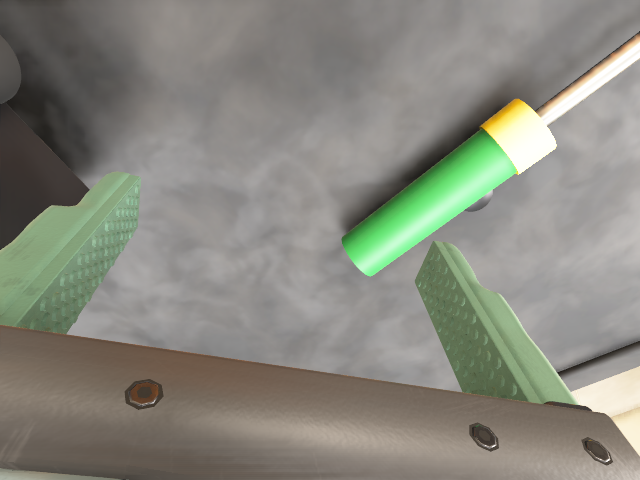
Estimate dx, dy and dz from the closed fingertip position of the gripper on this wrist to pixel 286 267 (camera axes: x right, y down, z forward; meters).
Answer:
(-0.010, 0.019, 0.103)

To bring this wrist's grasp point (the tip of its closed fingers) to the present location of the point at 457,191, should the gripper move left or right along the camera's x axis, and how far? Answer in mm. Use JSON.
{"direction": "right", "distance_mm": 78}

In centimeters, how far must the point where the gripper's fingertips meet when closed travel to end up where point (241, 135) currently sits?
8.0

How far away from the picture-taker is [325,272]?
0.855 feet

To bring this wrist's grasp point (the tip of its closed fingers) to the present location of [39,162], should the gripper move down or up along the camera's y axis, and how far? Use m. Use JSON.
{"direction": "up", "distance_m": 0.026}

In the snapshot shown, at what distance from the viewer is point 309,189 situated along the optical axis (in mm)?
228

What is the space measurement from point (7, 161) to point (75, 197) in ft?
0.086

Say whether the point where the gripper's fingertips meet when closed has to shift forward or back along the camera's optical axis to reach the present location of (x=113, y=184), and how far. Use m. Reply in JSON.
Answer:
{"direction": "back", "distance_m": 0.026}

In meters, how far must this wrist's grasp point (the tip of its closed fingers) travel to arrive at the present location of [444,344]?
0.065

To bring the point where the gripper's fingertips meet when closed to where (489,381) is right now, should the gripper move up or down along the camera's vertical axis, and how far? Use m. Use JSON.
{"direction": "down", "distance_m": 0.039}

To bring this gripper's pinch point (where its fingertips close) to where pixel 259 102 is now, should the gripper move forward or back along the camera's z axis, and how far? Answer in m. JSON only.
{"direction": "forward", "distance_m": 0.047}

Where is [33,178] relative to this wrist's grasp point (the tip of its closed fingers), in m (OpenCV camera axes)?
(-0.089, -0.019, -0.007)

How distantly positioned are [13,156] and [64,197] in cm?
2.1

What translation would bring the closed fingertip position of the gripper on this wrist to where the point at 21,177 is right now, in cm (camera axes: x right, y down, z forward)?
(-9.0, -1.9, -1.2)

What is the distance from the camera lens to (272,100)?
7.87 inches

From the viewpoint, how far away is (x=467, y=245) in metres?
0.260

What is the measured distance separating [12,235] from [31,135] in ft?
0.157

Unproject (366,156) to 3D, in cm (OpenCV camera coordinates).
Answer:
(2.5, -4.4, 22.1)

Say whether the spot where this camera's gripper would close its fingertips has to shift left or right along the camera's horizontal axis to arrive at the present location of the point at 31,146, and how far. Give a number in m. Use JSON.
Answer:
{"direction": "left", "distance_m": 0.094}

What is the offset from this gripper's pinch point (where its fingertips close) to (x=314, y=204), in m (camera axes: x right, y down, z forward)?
(0.008, -0.017, 0.081)
